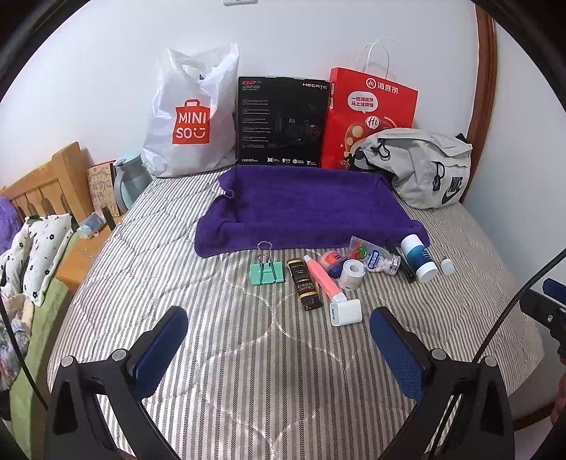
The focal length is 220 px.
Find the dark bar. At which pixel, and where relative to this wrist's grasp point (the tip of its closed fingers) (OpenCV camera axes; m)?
[305,288], offset (0.032, 0.019, 0.132)

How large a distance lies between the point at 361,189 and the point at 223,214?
314 mm

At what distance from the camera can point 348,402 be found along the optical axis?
167 mm

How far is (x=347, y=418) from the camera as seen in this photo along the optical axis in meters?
0.154

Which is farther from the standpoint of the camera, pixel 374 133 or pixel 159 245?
pixel 374 133

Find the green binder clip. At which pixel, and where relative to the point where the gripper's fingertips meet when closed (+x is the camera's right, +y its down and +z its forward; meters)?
(267,272), offset (-0.015, 0.000, 0.145)

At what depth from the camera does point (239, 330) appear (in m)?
0.225

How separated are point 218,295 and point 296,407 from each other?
162 millimetres

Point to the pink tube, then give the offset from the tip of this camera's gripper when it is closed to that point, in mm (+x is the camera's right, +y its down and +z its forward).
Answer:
(323, 278), offset (56, 7, 142)

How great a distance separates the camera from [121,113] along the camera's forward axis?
0.454 metres

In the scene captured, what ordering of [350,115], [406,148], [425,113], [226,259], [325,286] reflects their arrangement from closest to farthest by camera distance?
[325,286] → [226,259] → [406,148] → [350,115] → [425,113]

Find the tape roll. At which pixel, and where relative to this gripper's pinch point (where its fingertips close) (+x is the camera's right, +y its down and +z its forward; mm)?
(351, 273), offset (89, 0, 125)

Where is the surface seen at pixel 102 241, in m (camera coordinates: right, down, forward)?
(-0.578, -0.012, 0.535)

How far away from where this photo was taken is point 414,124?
50.0cm

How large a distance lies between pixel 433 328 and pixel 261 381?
9.02 inches

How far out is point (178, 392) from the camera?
0.542ft

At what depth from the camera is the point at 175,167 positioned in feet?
1.496

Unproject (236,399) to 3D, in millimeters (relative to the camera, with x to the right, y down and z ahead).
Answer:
(-42, 149, 169)

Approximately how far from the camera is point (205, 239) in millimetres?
288

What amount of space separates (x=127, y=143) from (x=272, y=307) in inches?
27.18

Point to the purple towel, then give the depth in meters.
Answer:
(304, 205), 0.402 meters

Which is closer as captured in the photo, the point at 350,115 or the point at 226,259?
the point at 226,259

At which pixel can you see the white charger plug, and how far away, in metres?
(346, 311), 0.219 metres
